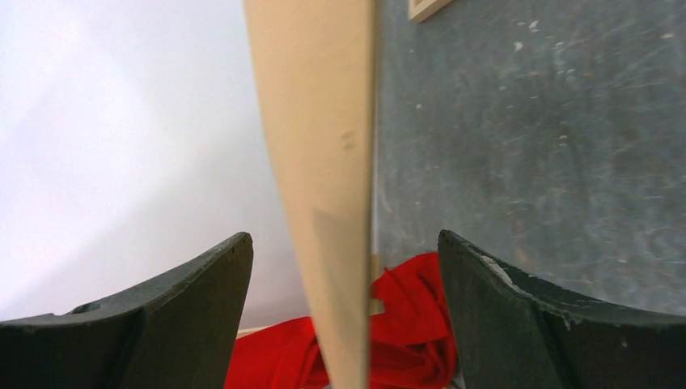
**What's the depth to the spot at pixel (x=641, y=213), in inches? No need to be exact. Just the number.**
11

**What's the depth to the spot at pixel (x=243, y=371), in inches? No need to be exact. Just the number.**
13

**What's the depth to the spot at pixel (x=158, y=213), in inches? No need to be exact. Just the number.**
24

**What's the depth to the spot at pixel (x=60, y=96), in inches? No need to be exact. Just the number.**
22

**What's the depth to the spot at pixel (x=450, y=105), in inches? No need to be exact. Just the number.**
19

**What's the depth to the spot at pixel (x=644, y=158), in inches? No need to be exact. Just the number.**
11

